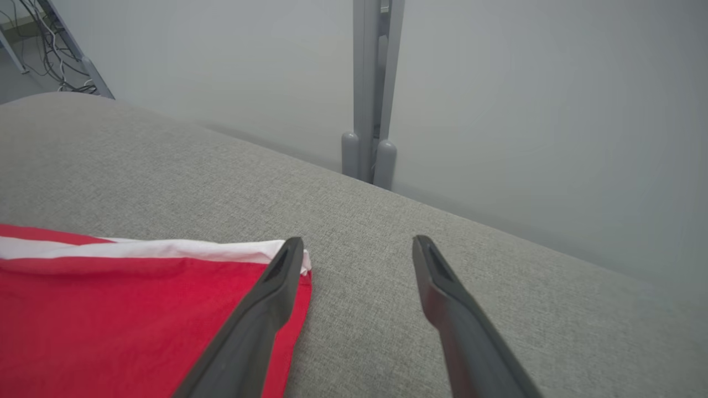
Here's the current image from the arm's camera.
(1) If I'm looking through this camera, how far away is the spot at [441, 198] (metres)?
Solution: 0.539 metres
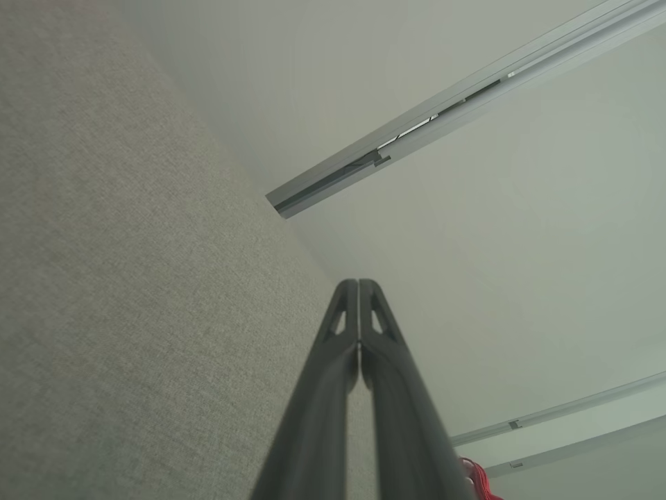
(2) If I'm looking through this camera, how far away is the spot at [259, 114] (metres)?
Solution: 0.633 metres
